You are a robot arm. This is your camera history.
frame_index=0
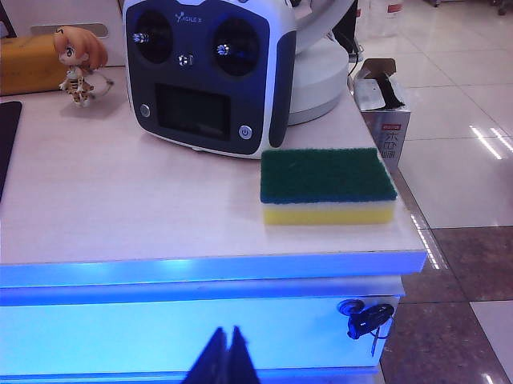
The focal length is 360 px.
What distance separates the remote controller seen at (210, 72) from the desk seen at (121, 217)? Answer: A straight line from the remote controller seen at (210, 72) to the desk seen at (121, 217) would be 15 cm long.
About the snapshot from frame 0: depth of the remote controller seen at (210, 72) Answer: Looking through the camera, the remote controller seen at (210, 72) is about 33 cm away.
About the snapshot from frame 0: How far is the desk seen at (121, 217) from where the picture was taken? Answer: The desk seen at (121, 217) lies at roughly 31 cm from the camera.
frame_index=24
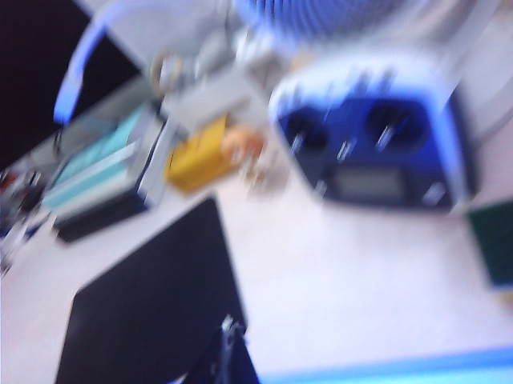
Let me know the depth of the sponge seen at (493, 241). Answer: From the viewpoint of this photo, the sponge seen at (493, 241) is 27 cm away.
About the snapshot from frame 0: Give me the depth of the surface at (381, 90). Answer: From the lens, the surface at (381, 90) is about 128 cm away.
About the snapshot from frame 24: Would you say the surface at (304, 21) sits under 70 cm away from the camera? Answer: Yes.
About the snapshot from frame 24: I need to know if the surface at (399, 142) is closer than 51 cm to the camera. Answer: Yes.
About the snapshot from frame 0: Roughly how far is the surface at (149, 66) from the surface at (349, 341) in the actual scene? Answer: In the real scene, the surface at (149, 66) and the surface at (349, 341) are separated by 33 cm, point to point.
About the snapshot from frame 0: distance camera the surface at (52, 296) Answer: The distance between the lens and the surface at (52, 296) is 30 cm.
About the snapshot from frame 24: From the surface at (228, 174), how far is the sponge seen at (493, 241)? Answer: Going straight from the surface at (228, 174) to the sponge seen at (493, 241) covers 41 cm.
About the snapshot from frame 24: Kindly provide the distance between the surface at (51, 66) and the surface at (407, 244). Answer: In the real scene, the surface at (51, 66) and the surface at (407, 244) are separated by 60 cm, point to point.
